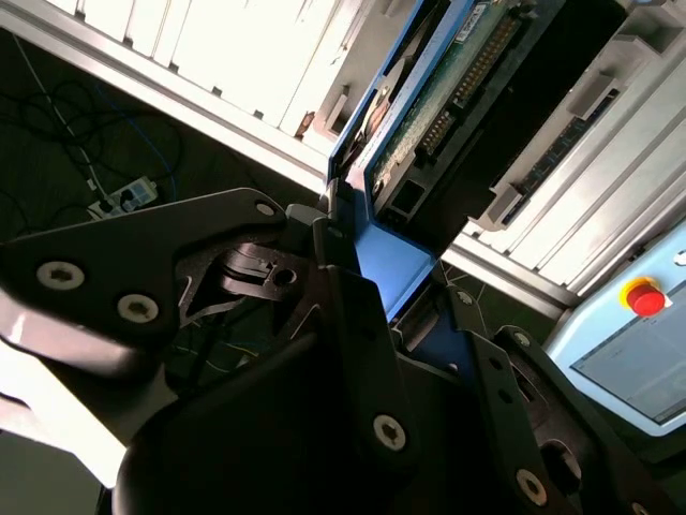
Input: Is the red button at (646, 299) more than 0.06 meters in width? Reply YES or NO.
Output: NO.
